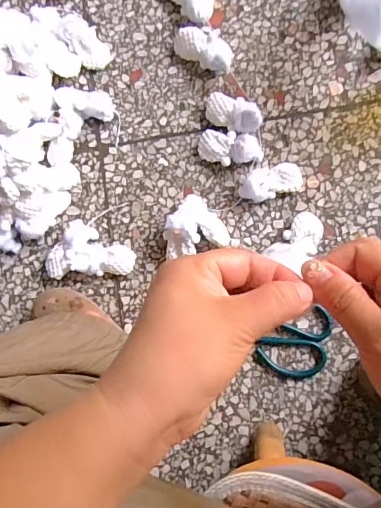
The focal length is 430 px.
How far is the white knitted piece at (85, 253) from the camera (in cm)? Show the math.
Edges: (46, 257), (136, 256)
True span ≈ 12.9 cm
Apparent span = √((136 − 46)² + (257 − 256)²) = 90 px
Distance from the camera = focal length × true span / apparent span = 430 × 12.9 / 90 = 61.6 cm
